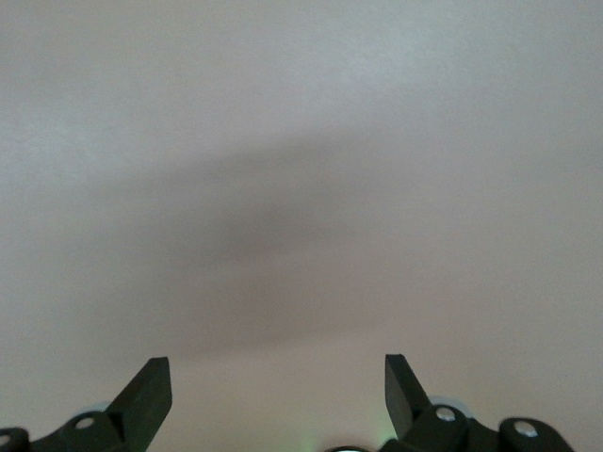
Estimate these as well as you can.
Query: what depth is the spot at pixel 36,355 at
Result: about 63.1 cm
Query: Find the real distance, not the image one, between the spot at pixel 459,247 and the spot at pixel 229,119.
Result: about 37.1 cm
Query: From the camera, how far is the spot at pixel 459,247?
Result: about 52.8 cm
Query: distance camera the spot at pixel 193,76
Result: about 47.2 cm
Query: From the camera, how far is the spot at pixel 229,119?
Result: about 48.7 cm
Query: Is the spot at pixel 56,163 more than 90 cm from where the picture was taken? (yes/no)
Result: no
